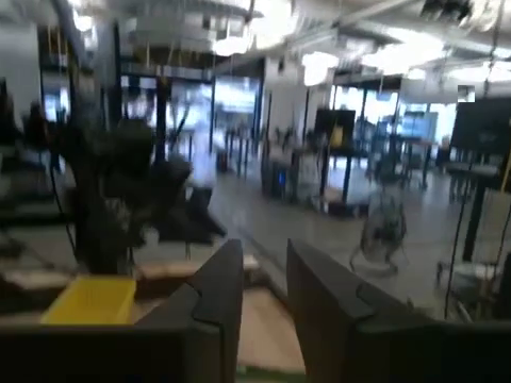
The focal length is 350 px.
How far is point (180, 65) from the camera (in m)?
5.053
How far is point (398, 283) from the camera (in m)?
2.787
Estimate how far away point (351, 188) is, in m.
4.751
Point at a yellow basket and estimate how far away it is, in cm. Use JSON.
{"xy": [95, 301], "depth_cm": 63.9}
